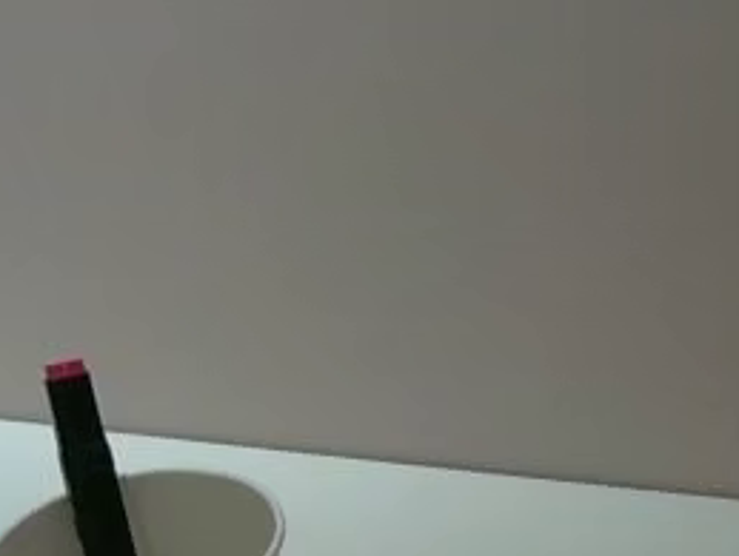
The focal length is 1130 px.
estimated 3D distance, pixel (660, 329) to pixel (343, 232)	0.178 m
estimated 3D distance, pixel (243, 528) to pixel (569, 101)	0.275 m
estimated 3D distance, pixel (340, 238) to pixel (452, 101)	0.101 m
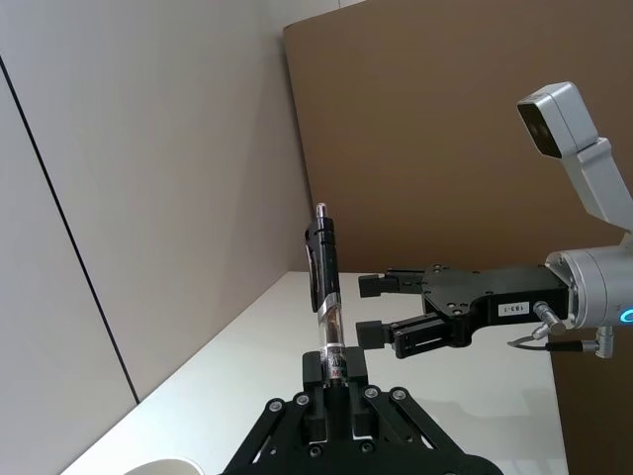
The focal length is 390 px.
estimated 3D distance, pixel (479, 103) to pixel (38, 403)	0.702 m
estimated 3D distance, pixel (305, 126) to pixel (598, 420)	0.761 m
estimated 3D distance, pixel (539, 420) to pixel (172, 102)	0.564 m
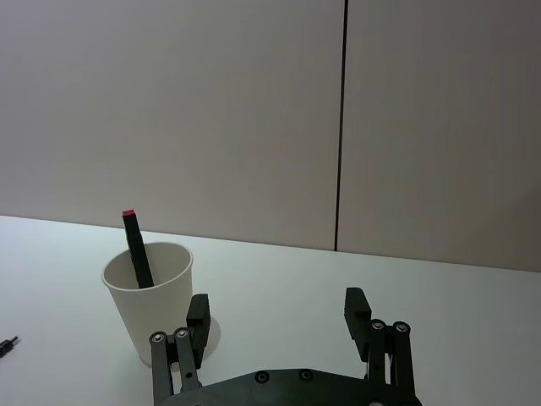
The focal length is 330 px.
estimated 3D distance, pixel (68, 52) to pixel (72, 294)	0.399 m
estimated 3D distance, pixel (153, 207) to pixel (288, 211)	0.275 m
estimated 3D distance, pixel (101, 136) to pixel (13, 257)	0.265 m
